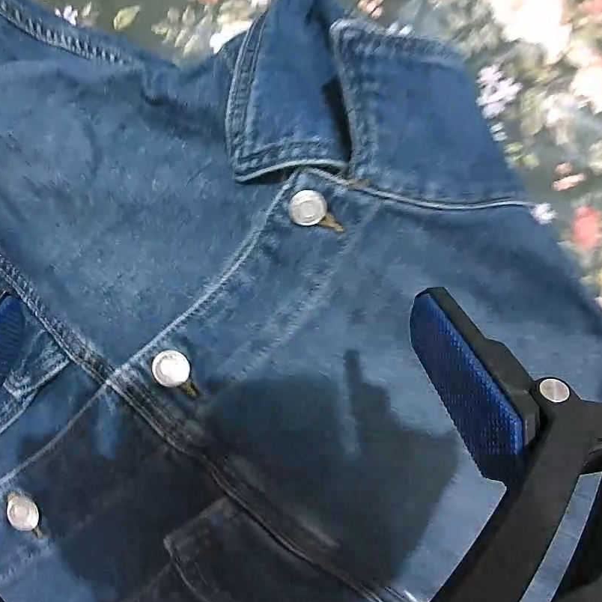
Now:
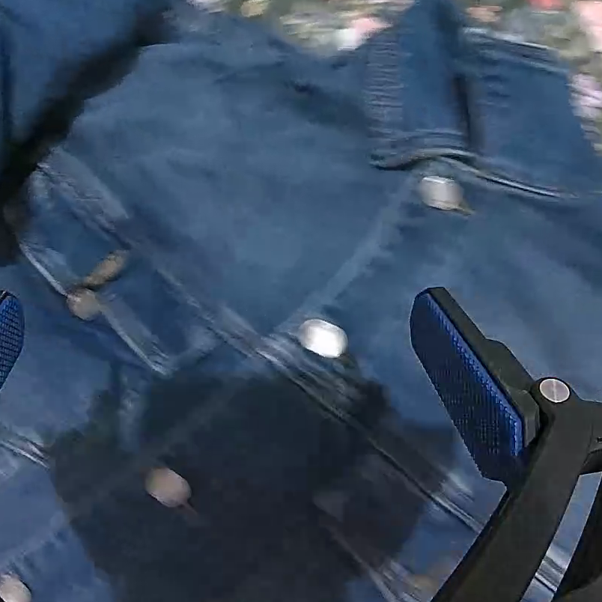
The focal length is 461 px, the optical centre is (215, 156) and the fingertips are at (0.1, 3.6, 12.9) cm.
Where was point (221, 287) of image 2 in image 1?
[75, 312]
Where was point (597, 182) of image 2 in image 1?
[499, 188]
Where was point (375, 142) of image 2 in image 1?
[234, 155]
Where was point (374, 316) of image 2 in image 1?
[232, 348]
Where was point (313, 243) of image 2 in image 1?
[169, 266]
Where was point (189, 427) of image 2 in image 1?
[43, 454]
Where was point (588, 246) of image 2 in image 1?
[487, 265]
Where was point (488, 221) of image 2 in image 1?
[363, 238]
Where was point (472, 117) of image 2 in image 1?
[345, 122]
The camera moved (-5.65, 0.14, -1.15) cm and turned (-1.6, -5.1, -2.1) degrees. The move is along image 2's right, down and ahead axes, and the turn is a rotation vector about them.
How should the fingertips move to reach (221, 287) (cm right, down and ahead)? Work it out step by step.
Same point in image 1: (75, 312)
Lens distortion: too large to triangulate
Estimated depth ≈ 22.8 cm
Right of the camera ≈ 0.3 cm
Down from the camera ≈ 6.7 cm
From the fingertips = (right, down, depth) - fingertips = (0.3, 6.7, 22.8) - (0.1, 3.6, 12.9) = (0.2, 3.1, 9.9) cm
Would the fingertips close on that exact spot? no
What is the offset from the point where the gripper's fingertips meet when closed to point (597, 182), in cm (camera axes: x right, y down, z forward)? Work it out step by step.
Same point in image 1: (499, 188)
Lens distortion: too large to triangulate
Estimated depth ≈ 17.2 cm
Right of the camera ≈ 19.2 cm
Down from the camera ≈ 1.3 cm
From the fingertips = (right, down, depth) - fingertips = (19.2, 1.3, 17.2) - (0.1, 3.6, 12.9) = (19.1, -2.3, 4.3) cm
Would the fingertips close on that exact spot? no
